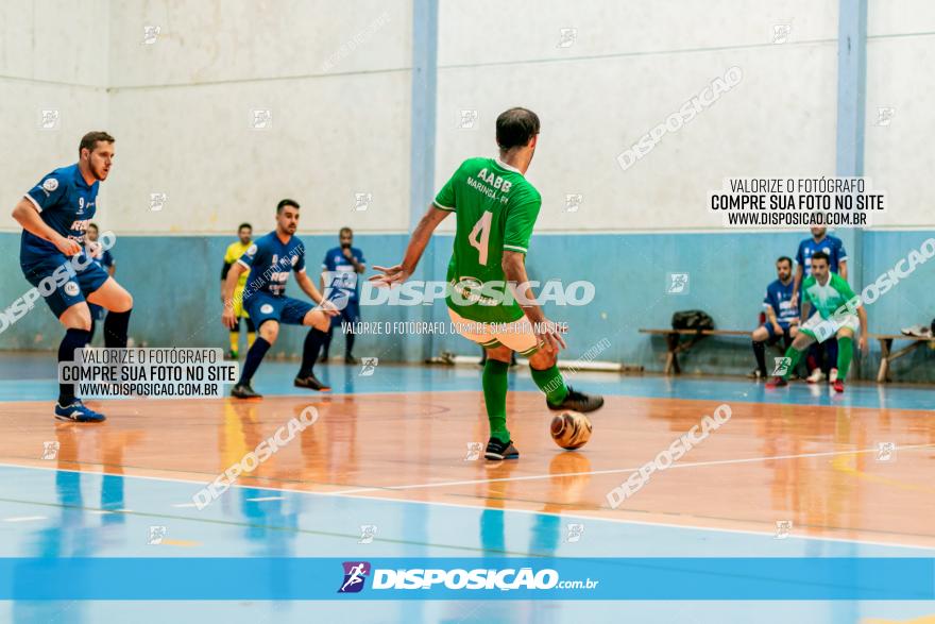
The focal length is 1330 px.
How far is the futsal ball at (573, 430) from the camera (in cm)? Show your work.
Edges: (549, 430), (592, 430)
Physical span ~ 28.8 cm
Apparent span = 592 - 549 = 43 px
Depth = focal length * physical span / apparent span = 1330 * 28.8 / 43 = 890.8 cm
